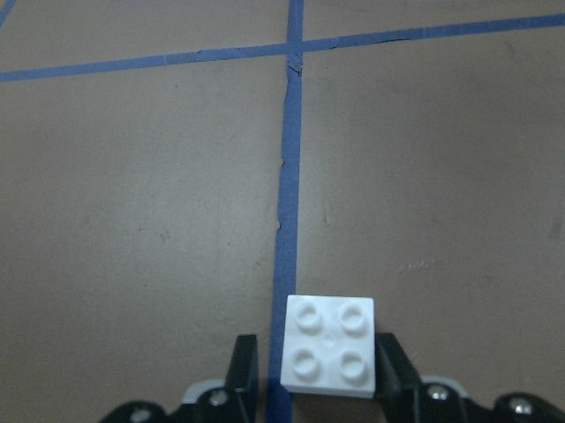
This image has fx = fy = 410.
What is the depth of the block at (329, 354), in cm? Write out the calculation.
True span ≈ 3.2 cm
Endpoints: (327, 394), (332, 297)
Span in pixels = √((332 - 327)² + (394 - 297)²) = 97 px
Distance = focal length · true span / span in pixels = 410 · 3.2 / 97 = 13.5 cm
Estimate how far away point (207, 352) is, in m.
0.17
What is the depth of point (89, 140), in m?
0.24
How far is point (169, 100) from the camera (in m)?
0.25
